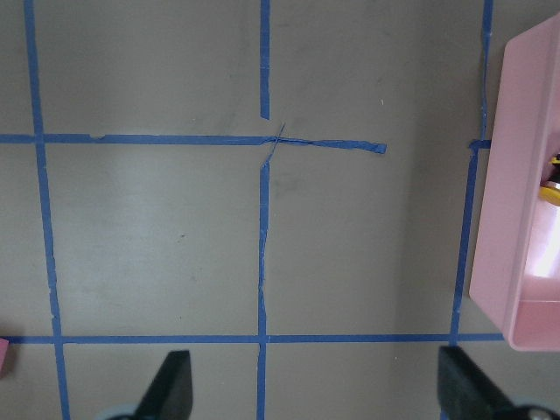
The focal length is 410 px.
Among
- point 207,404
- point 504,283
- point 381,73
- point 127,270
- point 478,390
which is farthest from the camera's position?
point 207,404

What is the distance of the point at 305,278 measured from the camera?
47.6cm

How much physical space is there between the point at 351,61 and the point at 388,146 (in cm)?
10.0

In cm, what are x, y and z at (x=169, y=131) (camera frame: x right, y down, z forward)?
(-12.1, -8.6, 43.8)

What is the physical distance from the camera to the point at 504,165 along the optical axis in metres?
0.42

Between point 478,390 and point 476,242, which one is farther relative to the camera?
point 476,242

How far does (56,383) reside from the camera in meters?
0.49

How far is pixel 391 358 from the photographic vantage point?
50.0cm

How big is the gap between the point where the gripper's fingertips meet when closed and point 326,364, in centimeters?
36.5

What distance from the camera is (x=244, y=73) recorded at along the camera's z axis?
42.9 centimetres

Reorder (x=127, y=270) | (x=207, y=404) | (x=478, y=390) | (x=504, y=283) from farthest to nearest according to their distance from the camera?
(x=207, y=404) > (x=127, y=270) > (x=504, y=283) > (x=478, y=390)

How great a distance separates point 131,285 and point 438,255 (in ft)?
1.18

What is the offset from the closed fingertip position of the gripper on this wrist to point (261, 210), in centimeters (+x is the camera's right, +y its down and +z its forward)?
(-3.5, -5.9, 29.8)

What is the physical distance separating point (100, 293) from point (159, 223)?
11.1cm

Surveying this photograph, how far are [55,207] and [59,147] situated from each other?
6.7cm

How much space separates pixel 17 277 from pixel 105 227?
0.12 meters

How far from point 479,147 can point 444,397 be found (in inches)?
14.97

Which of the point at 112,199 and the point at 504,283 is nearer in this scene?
the point at 504,283

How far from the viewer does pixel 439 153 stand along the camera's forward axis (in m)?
0.45

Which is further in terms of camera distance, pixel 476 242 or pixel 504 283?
pixel 476 242

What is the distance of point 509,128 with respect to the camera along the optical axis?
0.41m

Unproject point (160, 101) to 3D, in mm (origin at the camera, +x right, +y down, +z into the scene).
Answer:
(-128, -117, 432)

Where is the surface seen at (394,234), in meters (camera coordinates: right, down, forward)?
(0.131, 0.026, 0.470)

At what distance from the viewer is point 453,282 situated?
484 mm

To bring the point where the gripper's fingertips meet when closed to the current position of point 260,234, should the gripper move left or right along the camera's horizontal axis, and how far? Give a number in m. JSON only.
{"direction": "left", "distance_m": 0.036}

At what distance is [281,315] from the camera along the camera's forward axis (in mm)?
484

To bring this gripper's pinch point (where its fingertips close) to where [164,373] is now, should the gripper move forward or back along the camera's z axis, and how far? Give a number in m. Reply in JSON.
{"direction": "back", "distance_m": 0.033}
